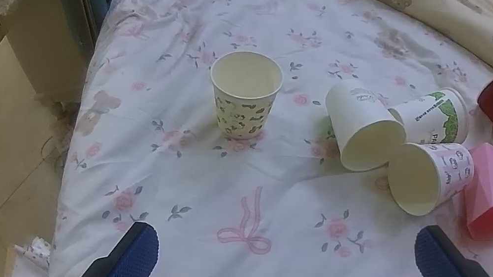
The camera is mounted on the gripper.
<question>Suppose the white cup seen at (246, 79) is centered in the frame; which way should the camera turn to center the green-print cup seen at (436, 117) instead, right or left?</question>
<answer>Right.</answer>
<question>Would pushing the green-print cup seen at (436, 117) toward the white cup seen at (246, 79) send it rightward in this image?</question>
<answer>No.</answer>
